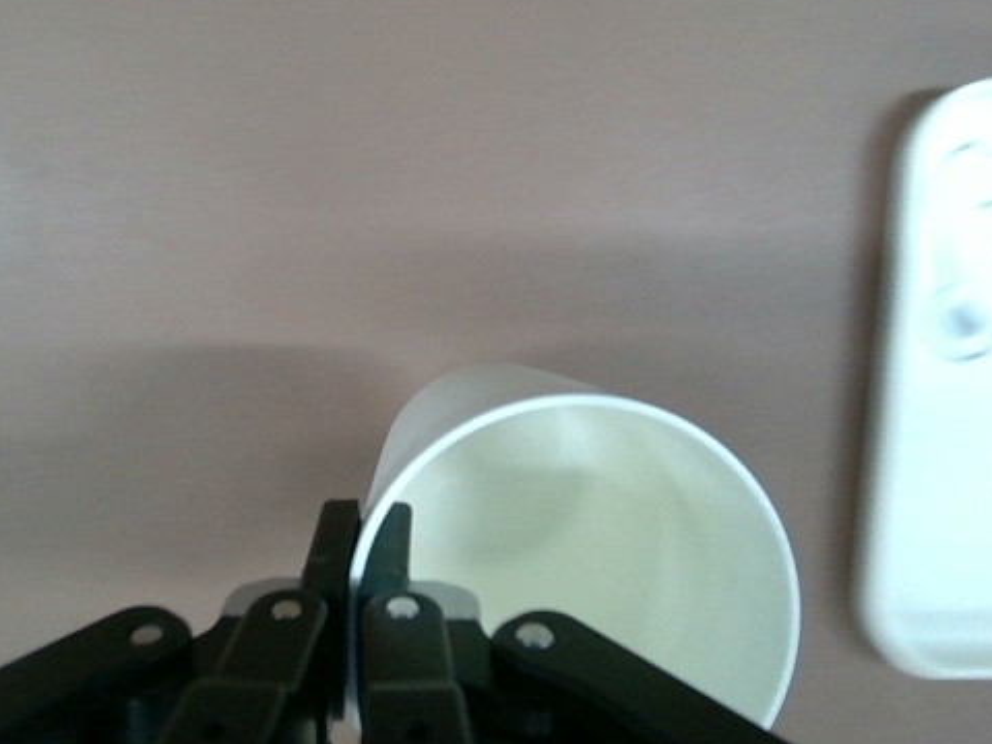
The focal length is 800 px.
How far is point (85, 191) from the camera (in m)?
0.256
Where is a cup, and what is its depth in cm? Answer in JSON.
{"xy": [592, 546], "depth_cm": 20.5}
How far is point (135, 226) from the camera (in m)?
0.259
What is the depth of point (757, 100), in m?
0.289
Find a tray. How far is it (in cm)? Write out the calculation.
Location: (964, 391)
Edges: (961, 87), (961, 678)
Apparent size = 678 − 87 = 591 px
True size ≈ 22.0 cm
Depth = focal length × true size ÷ apparent size = 800 × 22.0 ÷ 591 = 29.8 cm
